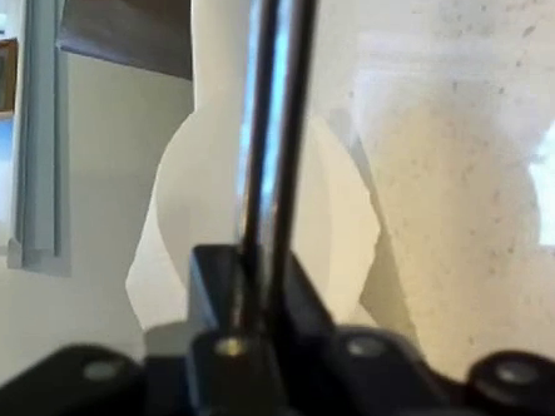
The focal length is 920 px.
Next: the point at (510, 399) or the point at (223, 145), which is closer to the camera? point at (510, 399)
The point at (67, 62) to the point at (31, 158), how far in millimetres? 255
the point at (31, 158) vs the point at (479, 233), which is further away point at (31, 158)
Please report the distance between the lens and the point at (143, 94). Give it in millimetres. 1348
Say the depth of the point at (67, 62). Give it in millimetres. 1377
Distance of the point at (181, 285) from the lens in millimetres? 442
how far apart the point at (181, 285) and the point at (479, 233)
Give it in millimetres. 168
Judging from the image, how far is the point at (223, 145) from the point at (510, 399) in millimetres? 332
